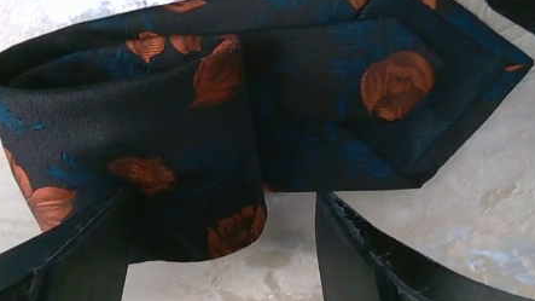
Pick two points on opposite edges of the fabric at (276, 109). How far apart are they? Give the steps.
Real span ≈ 16.4 cm
Edges: (13, 171), (523, 53)
Span in the image = √((523 − 13)² + (171 − 53)²) = 523 px
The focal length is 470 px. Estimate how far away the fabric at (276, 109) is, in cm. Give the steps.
Depth = focal length × real span ÷ span in the image = 470 × 16.4 ÷ 523 = 14.7 cm
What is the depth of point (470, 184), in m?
0.17
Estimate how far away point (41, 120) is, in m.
0.13
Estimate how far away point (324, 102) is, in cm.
15.4
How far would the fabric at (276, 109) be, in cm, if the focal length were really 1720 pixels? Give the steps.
Depth = focal length × real span ÷ span in the image = 1720 × 16.4 ÷ 523 = 53.9 cm
